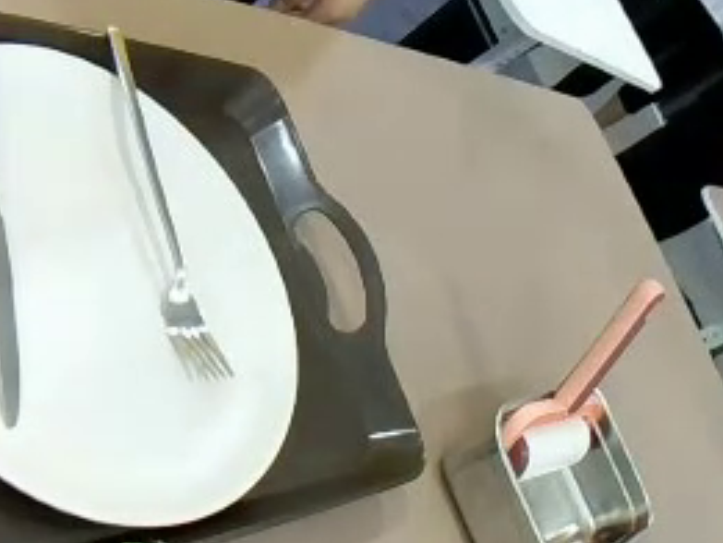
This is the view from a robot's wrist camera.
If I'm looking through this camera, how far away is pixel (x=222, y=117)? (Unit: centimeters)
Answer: Approximately 63.9 centimeters
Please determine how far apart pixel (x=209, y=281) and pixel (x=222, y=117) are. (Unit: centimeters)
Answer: Approximately 14.3 centimeters
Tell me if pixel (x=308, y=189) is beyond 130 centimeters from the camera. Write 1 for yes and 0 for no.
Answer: 0
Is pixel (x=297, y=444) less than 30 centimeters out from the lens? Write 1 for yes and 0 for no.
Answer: 0
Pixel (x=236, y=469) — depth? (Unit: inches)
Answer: Approximately 19.0 inches
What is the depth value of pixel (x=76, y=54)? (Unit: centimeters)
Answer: Approximately 54.0 centimeters
